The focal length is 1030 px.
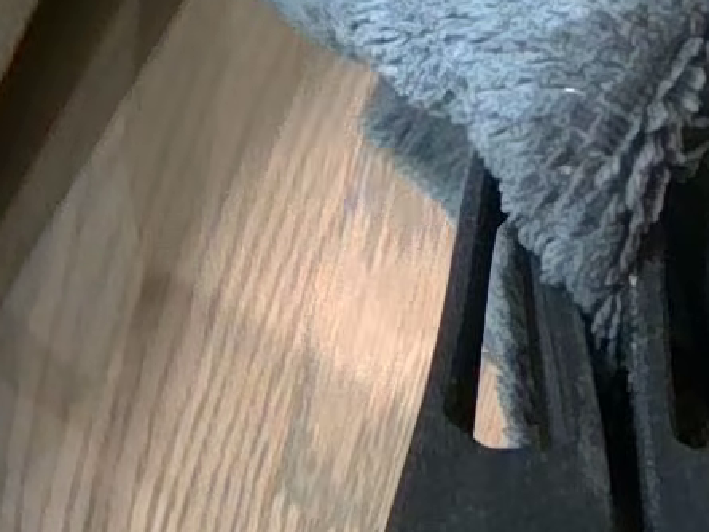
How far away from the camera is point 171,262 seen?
10.01 inches

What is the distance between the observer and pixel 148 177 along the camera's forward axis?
0.255 m

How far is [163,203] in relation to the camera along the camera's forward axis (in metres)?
0.254

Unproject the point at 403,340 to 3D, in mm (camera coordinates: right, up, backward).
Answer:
(11, -15, -216)

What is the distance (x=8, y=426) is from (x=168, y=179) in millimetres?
92

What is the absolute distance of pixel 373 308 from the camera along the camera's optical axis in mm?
221

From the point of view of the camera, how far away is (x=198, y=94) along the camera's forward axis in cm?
24.3

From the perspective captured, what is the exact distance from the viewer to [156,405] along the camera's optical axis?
262mm

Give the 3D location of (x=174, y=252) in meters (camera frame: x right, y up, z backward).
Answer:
(-0.041, 0.004, -0.253)

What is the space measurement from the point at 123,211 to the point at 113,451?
61 millimetres

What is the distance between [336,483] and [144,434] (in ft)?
0.195

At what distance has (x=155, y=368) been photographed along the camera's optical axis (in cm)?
26.2

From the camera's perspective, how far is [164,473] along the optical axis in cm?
26.3

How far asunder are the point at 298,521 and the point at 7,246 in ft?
0.371

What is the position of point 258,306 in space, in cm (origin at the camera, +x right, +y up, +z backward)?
(-2.0, -0.9, -23.9)

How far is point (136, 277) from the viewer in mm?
262

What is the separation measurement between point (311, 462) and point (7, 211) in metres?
0.114
